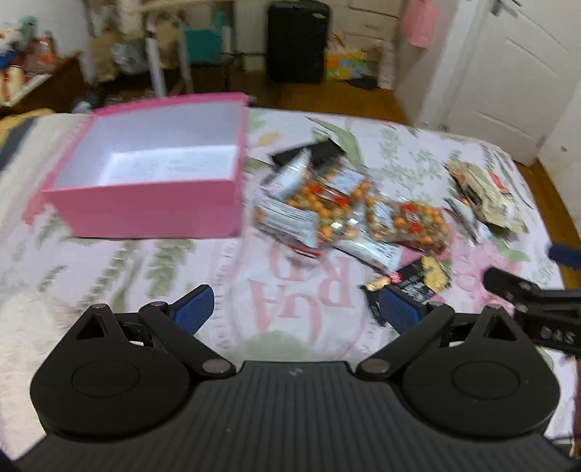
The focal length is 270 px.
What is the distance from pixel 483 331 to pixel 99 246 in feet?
1.49

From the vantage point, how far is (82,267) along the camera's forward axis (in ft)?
1.03

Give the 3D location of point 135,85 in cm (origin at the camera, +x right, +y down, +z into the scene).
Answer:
(-106.2, -93.4, 141.7)

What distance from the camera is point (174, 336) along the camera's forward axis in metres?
0.07

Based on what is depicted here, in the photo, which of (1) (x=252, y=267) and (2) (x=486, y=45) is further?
(2) (x=486, y=45)

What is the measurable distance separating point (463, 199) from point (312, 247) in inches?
11.59

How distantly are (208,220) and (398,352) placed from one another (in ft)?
0.99

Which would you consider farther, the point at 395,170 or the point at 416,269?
the point at 395,170

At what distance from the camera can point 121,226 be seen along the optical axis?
1.072 ft

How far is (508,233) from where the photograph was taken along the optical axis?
0.40 meters

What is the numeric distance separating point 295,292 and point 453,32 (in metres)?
1.33

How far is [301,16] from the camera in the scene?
3.798ft

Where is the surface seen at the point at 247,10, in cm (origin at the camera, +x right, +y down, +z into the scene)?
(-27.9, -128.1, 123.6)

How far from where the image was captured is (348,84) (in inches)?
63.17

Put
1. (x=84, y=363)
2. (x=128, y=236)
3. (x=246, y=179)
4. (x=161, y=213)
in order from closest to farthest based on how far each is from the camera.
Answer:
(x=84, y=363) → (x=161, y=213) → (x=128, y=236) → (x=246, y=179)

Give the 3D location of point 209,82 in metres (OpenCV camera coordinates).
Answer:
(-0.494, -0.833, 1.382)

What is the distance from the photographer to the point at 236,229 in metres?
0.36

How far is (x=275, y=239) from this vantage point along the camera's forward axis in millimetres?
370

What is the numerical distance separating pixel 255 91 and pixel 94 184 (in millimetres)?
1281

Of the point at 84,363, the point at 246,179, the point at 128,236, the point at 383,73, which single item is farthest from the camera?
the point at 383,73

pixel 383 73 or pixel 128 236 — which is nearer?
pixel 128 236

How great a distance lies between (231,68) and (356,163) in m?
1.56

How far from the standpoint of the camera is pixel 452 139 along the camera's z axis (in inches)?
22.24
